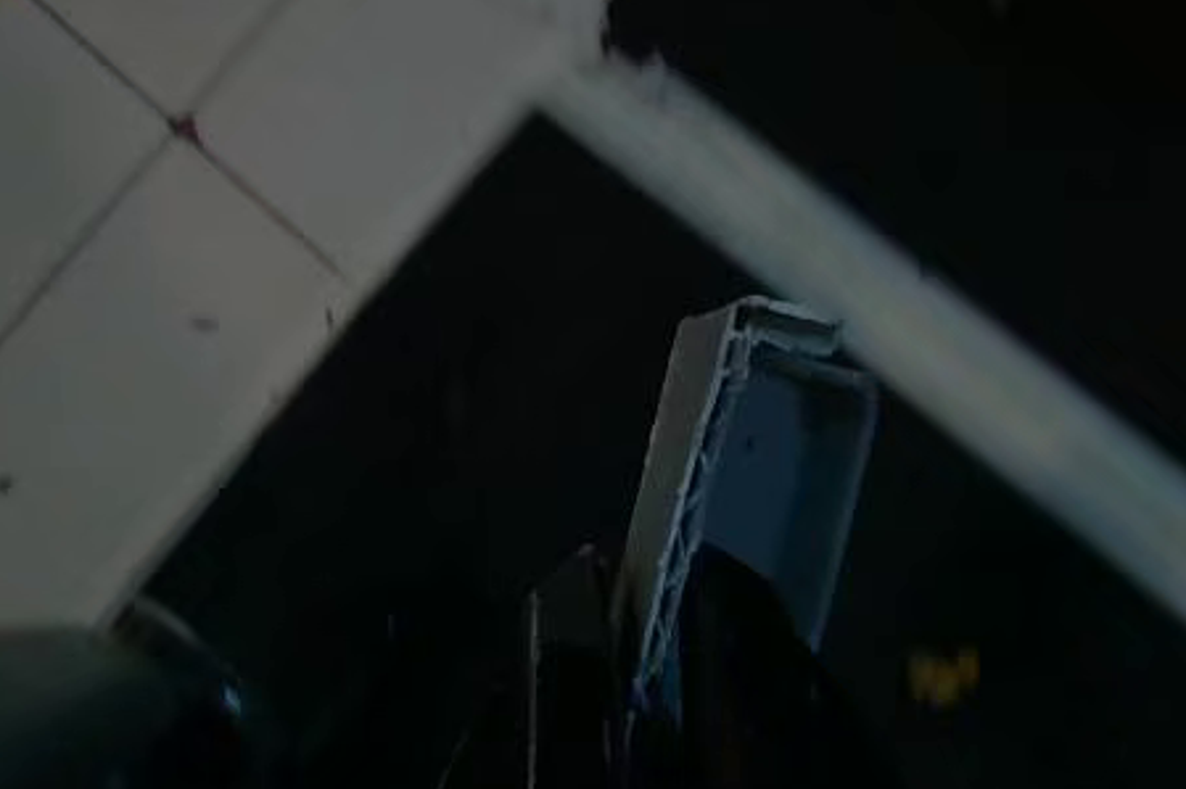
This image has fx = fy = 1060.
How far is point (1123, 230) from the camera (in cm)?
64.0
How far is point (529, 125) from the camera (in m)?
0.708
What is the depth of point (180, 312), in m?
0.744
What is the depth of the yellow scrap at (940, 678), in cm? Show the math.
True size ~ 4.3 cm
Edges: (907, 678), (978, 678)
Size in pixels = 978 - 907 = 71 px
Depth = focal length * true size / size in pixels = 1060 * 4.3 / 71 = 64.2 cm
